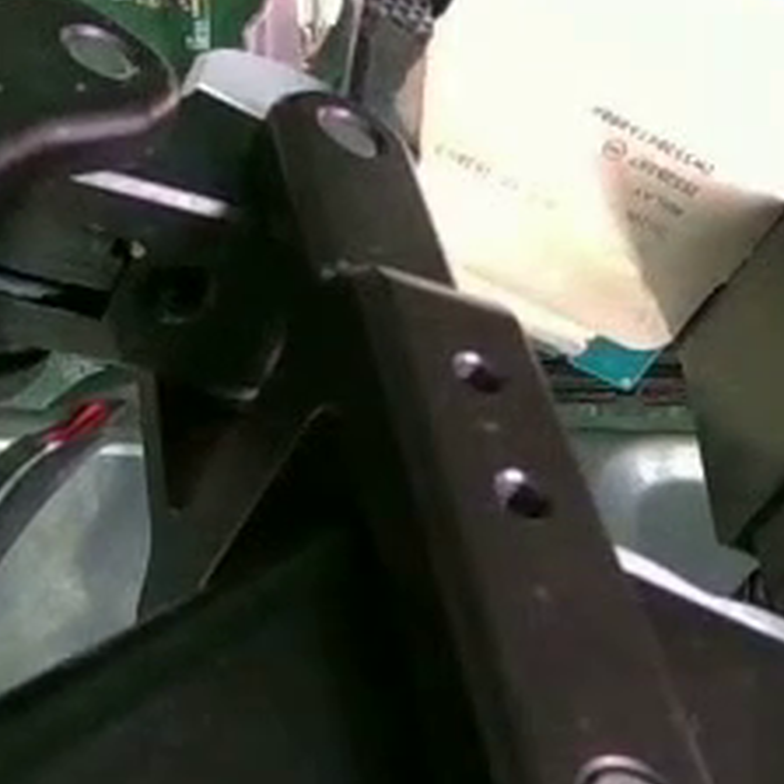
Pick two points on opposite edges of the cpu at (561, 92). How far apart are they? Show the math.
True size ≈ 4.5 cm
Edges: (431, 11), (773, 225)
Size in pixels = √((773 - 431)² + (225 - 11)²) = 403 px
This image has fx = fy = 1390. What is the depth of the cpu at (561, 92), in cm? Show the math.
Distance = focal length × true size / size in pixels = 1390 × 4.5 / 403 = 15.5 cm
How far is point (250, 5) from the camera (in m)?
0.213
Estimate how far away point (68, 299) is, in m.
0.107
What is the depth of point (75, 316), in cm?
10.7
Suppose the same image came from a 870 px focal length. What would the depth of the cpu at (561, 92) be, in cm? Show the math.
Distance = focal length × true size / size in pixels = 870 × 4.5 / 403 = 9.7 cm
